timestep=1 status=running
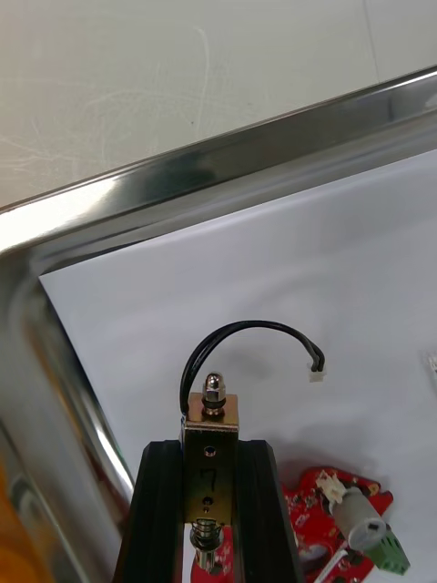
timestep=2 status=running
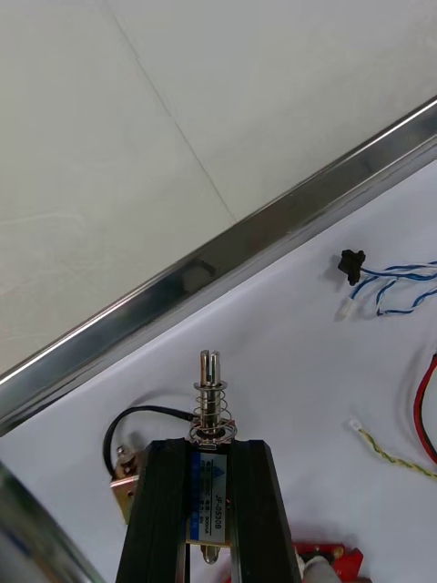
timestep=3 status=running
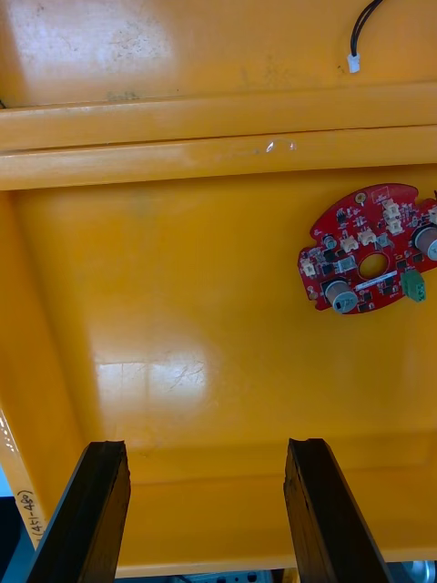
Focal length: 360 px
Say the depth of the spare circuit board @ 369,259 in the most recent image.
23.2 centimeters
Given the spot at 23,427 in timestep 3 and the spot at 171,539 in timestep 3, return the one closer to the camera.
the spot at 23,427 in timestep 3
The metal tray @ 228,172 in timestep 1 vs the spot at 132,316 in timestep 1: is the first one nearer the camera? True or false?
true
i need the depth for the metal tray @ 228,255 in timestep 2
11.9 centimeters
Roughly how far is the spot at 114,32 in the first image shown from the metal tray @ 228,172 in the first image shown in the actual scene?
6.5 centimeters
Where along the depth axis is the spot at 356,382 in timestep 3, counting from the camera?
27.9 centimeters
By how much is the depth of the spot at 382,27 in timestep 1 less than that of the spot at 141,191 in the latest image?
9.5 centimeters
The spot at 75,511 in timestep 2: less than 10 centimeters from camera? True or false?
false
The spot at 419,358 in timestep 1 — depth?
14.6 centimeters
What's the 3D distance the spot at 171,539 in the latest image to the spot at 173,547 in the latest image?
0.6 centimeters
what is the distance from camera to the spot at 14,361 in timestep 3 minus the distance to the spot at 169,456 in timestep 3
-9.3 centimeters
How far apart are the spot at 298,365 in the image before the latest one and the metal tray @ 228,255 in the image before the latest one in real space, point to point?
6.7 centimeters
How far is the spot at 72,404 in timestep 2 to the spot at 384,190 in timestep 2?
15.7 centimeters
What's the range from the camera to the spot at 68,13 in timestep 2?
13.5 centimeters
